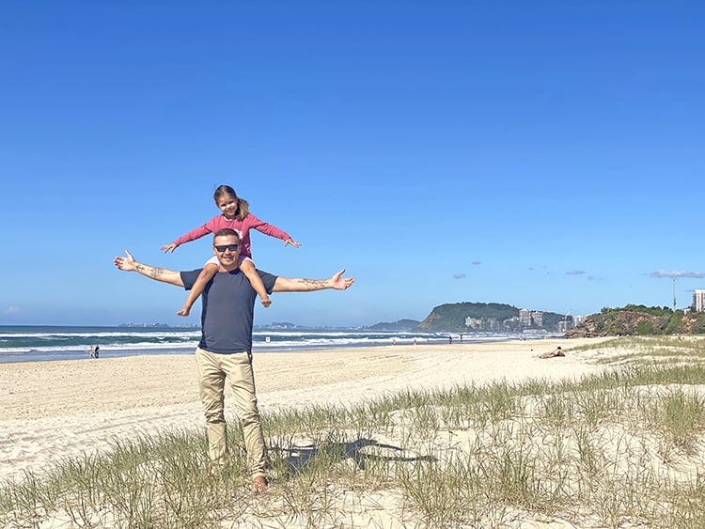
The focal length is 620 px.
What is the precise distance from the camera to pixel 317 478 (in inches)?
193

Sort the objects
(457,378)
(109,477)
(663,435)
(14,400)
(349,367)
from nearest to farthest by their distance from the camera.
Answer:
(109,477) → (663,435) → (14,400) → (457,378) → (349,367)

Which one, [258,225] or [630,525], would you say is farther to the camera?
[258,225]

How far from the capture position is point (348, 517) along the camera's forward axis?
13.8 feet

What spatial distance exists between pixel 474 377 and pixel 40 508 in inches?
741

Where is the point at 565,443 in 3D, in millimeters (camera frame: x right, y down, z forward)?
(2139, 1794, 6188)

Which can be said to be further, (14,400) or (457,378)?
(457,378)

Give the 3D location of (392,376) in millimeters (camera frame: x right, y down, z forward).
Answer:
(1563, 4375, 24094)

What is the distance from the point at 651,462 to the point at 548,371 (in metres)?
17.0

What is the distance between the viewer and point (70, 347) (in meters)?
53.7

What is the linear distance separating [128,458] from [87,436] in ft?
19.0

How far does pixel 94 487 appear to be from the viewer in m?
4.89

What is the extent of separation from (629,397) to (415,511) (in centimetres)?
495

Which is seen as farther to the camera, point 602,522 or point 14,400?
point 14,400

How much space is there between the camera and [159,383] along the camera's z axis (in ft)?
75.8

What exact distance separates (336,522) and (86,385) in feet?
70.1

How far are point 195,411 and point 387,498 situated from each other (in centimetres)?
1071

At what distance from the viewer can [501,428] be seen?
660 centimetres

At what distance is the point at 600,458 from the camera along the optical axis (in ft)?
18.2

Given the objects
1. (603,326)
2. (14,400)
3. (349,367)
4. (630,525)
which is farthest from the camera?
(603,326)

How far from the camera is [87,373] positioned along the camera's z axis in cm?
2852

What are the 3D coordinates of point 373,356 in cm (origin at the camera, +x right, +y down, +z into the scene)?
(139, 604, 4041)

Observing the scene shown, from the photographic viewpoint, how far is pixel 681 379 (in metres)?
10.3
